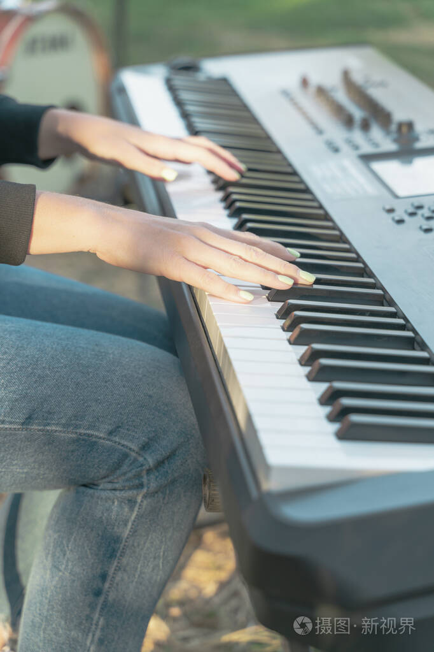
depth of the piano key at (362, 355)
a) 36.2 cm b) 70.5 cm c) 18.6 cm
Answer:
b) 70.5 cm
Say whether the spot at (272, 368) sits closer to the lens than the spot at (173, 433) does.
a) No b) Yes
Answer:
b) Yes
Can you estimate how far the piano key at (362, 355) is from the spot at (173, 433)?
a) 27.6 cm b) 17.3 cm
Answer:
b) 17.3 cm
Distance of the spot at (183, 471) from the lens?
a) 167.6 cm b) 716.2 cm c) 346.4 cm d) 81.1 cm
Answer:
d) 81.1 cm
How far is the spot at (270, 310) from me, looking through this camera?
a) 76.5 cm b) 45.1 cm
Answer:
a) 76.5 cm
I want to know how far the spot at (270, 310) is from the spot at (183, 471).
a) 7.0 cm b) 31.3 cm c) 14.8 cm d) 3.3 cm
Answer:
c) 14.8 cm
